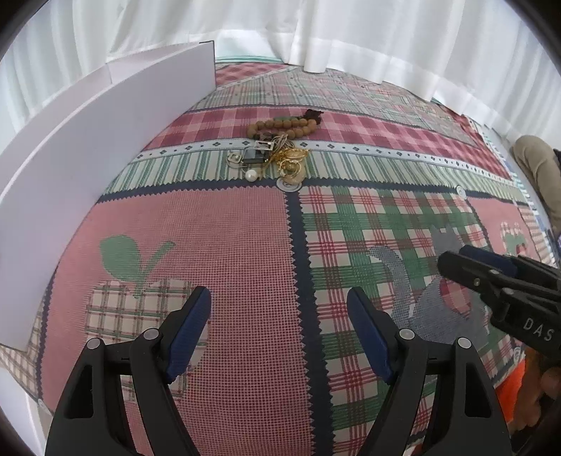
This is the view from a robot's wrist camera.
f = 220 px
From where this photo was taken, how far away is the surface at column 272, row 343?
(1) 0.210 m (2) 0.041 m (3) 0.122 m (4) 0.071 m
3
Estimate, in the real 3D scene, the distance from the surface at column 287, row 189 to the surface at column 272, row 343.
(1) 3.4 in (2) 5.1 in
2
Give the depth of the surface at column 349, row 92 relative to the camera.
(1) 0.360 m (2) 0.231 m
1
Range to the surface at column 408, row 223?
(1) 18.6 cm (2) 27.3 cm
1
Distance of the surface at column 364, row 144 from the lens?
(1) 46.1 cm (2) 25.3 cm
2
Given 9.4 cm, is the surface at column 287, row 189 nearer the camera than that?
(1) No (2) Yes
1
